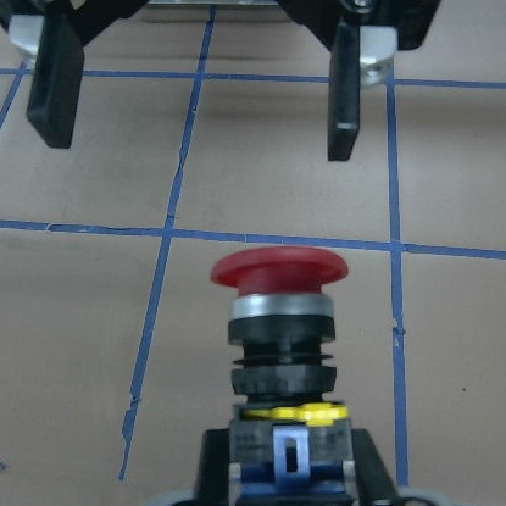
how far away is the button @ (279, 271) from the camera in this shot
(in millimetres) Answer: 144 mm.
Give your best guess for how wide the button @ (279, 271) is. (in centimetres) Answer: 1.2 cm.
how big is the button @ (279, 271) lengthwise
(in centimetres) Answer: 3.6 cm.
